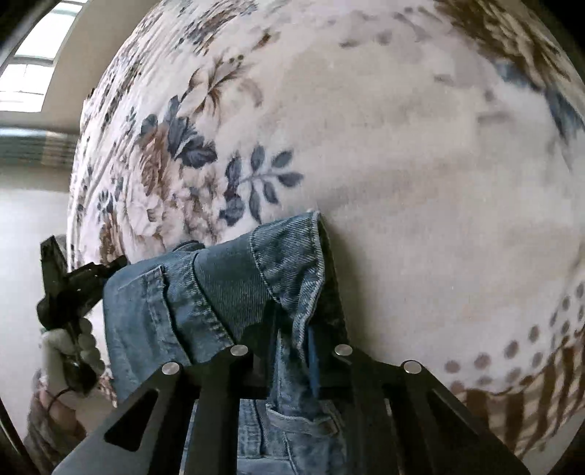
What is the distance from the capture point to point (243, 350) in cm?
7.3
